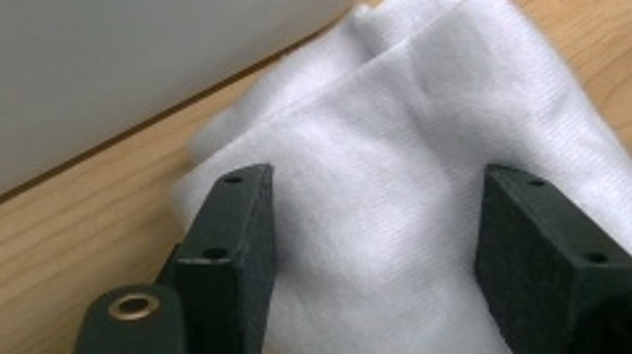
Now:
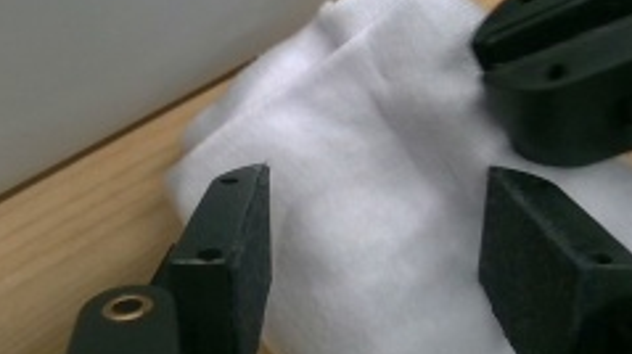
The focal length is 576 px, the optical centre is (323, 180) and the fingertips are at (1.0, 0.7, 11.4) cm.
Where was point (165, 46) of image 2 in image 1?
[171, 43]
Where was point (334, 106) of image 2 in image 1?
[367, 119]
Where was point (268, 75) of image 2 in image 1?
[293, 81]
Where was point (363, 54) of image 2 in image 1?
[403, 65]
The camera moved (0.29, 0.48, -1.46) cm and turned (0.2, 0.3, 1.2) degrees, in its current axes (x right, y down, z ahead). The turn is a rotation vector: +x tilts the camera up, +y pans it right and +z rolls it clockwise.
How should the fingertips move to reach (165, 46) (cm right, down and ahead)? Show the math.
Match in image 1: (171, 43)
Lens distortion: small
Without the rotation = (171, 43) rotated by (-0.2, -0.3, -1.2) degrees = (165, 48)
Shift in y = 48 - 46 = 2 px, too small to triangulate
Estimated depth: about 18.2 cm
Right of the camera = (x - centre x) * depth / focal length = (165 - 323) * 18.2 / 576 = -5.0 cm
Down from the camera = (y - centre y) * depth / focal length = (46 - 180) * 18.2 / 576 = -4.2 cm
Offset = (right, down, depth) - fingertips = (-5.0, -4.2, 18.2) - (1.0, 0.7, 11.4) = (-6.0, -4.9, 6.8) cm
Between the fingers? no
